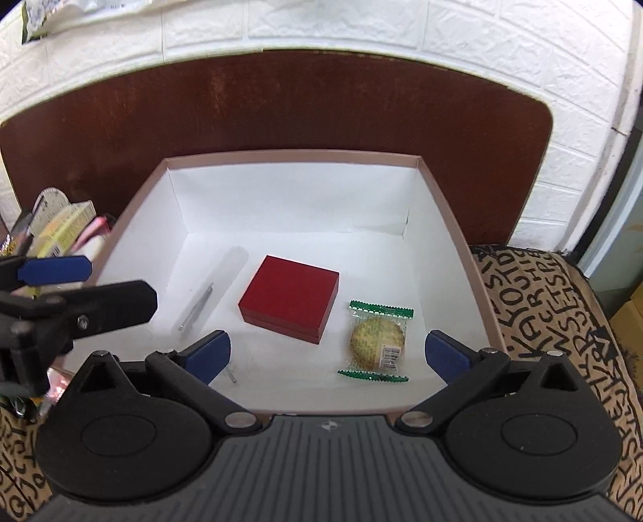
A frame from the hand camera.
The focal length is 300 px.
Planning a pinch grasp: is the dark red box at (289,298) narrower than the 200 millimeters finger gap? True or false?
True

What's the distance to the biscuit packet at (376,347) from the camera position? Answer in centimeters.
The biscuit packet at (376,347) sits about 26.2 centimeters away.

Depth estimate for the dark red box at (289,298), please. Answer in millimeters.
About 282 millimeters from the camera.

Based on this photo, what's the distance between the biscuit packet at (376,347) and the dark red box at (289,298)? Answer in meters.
I'd say 0.093 meters.

